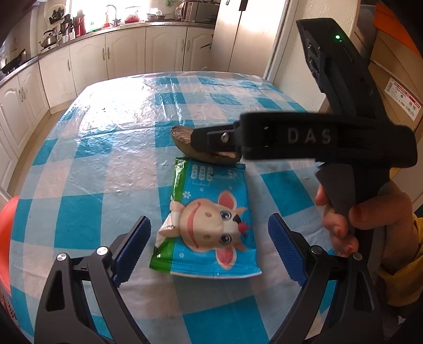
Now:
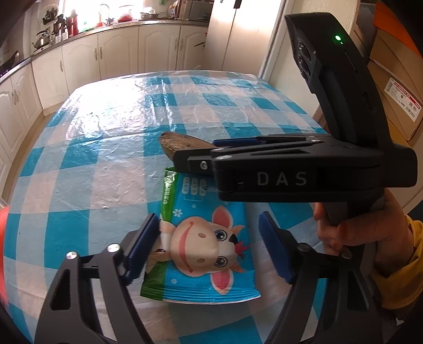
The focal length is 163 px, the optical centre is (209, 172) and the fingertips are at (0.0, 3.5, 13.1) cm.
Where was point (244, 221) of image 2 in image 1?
[247, 204]
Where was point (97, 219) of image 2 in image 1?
[111, 201]
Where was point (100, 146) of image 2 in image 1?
[113, 138]
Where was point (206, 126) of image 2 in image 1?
[213, 122]
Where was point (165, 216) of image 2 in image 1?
[175, 197]
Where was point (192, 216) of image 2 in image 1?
[199, 198]
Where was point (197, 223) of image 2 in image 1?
[204, 204]
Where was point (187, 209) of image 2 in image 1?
[195, 192]
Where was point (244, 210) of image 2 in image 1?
[247, 195]
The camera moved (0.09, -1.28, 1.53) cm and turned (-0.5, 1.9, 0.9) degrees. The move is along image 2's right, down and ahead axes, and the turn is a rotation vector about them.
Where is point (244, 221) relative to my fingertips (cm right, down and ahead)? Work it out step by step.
Match in image 1: (247, 204)
Lens distortion: too large to triangulate
Depth by eye ≈ 12.3 cm
Right of the camera ≈ 2.8 cm
Down from the camera ≈ 3.8 cm
From the fingertips = (right, down, depth) - fingertips = (2.8, 3.8, 12.3) - (0.0, 3.5, 13.1) = (2.8, 0.3, -0.8) cm
Between the fingers? maybe
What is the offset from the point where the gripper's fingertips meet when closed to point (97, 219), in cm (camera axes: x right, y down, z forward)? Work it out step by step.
Match in image 1: (111, 201)
Lens distortion: too large to triangulate
Depth by eye ≈ 11.1 cm
Right of the camera ≈ -9.6 cm
Down from the camera ≈ 4.0 cm
From the fingertips = (right, down, depth) - fingertips = (-9.6, 4.0, 11.1) - (0.0, 3.5, 13.1) = (-9.6, 0.5, -2.0) cm
Between the fingers? no
